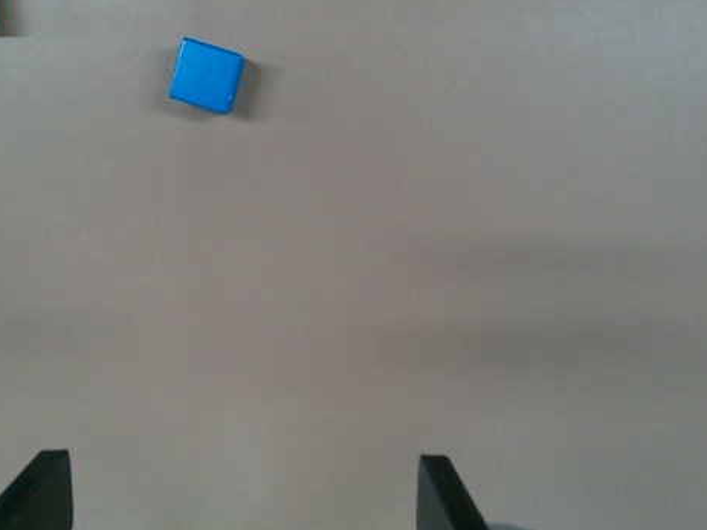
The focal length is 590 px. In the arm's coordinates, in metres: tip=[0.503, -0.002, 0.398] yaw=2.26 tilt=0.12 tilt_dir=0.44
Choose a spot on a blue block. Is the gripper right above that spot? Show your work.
Blue block: pixel (209, 69)
Spot straight below the gripper: (286, 219)
Error right in the picture ≈ -0.059 m
Error up in the picture ≈ 0.131 m
Picture right, in the arm's axes = (cos(yaw), sin(yaw)) = (cos(2.26), sin(2.26)) = (-0.636, 0.772)
Picture up, in the arm's axes = (-sin(yaw), cos(yaw)) = (-0.772, -0.636)
Move = error right · picture right + error up · picture up = -0.059 · (-0.636, 0.772) + 0.131 · (-0.772, -0.636) = (-0.064, -0.129) m
Goal = tip + move = (0.503, -0.002) + (-0.064, -0.129) = (0.439, -0.131) m
Distance to move = √((-0.064)² + (-0.129)²) = 0.144 m
Lined up (within 0.02 m)? 0.144 ≥ 0.02, so no
